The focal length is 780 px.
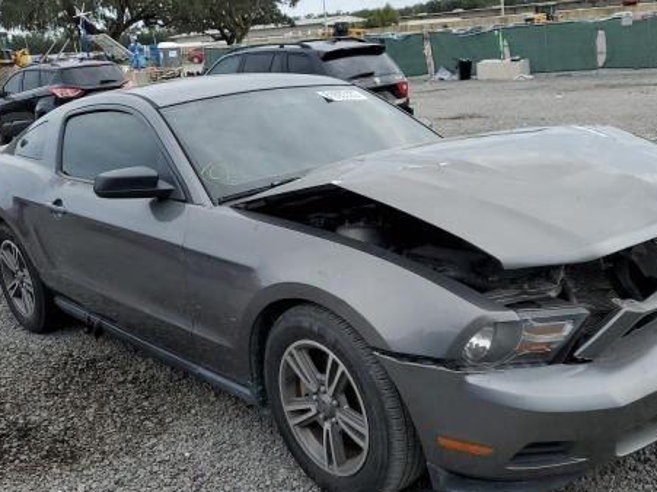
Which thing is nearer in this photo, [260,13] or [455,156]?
[455,156]

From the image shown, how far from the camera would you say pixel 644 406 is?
243cm

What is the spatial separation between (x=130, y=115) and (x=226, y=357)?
1452 millimetres

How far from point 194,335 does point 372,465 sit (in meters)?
1.09

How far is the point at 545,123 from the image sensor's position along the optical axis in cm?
1331

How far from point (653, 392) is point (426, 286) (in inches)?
31.5

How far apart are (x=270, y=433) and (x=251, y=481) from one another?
15.0 inches

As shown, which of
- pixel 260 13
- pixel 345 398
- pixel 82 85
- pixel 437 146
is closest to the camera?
pixel 345 398

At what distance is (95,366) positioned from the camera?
4.44 meters

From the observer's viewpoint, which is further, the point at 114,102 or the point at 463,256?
the point at 114,102

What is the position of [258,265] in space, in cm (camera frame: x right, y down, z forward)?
(-27, 8, 298)

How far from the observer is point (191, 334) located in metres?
3.40

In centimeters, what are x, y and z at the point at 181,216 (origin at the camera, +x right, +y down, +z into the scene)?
(-64, -13, 341)

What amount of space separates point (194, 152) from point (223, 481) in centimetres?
146

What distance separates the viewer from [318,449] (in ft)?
9.70

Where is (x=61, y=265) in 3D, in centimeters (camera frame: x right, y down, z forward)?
(-149, 11, 441)

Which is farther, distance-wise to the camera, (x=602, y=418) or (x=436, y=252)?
(x=436, y=252)

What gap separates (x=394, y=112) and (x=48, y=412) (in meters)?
2.43

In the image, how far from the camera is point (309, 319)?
2.76 meters

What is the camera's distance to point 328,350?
2709mm

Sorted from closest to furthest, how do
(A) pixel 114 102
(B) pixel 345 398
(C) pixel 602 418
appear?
(C) pixel 602 418 < (B) pixel 345 398 < (A) pixel 114 102

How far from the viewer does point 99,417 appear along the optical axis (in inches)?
150

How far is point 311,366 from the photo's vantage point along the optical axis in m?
2.86
